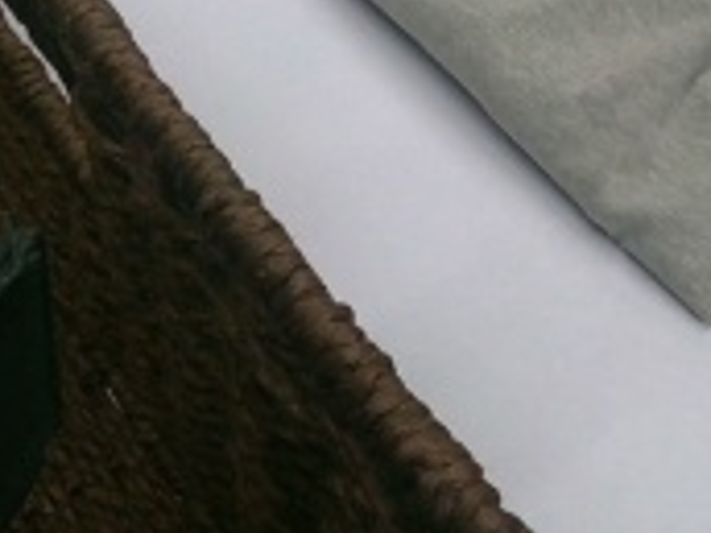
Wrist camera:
**Question:** Find out if the folded grey garment at pixel 692,43 is farther than 5.2 inches from the camera
[A] No
[B] Yes
**Answer:** [B]

**Question:** Would you say the brown wicker basket at pixel 175,167 sits under 3 inches away from the camera?
[A] Yes
[B] No
**Answer:** [B]

**Question:** Can you measure the brown wicker basket at pixel 175,167 to point 663,97?
[A] 4.6 inches
[B] 8.2 inches
**Answer:** [B]

